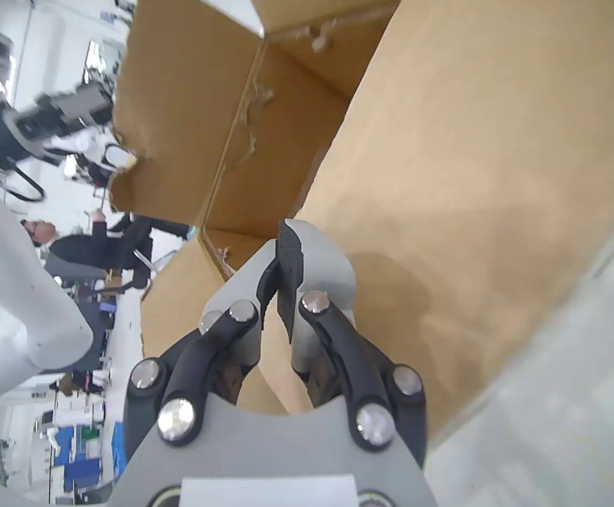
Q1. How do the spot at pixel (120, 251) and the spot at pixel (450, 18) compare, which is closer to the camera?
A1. The spot at pixel (450, 18)

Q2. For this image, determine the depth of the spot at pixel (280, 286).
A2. 11.4 cm

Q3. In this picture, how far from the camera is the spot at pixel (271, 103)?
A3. 30.1 cm

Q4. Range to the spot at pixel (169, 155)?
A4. 27.6 cm

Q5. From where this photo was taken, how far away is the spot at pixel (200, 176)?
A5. 29.8 cm

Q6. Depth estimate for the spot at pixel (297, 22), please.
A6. 21.7 cm

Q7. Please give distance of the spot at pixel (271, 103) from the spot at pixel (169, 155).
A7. 13.4 cm

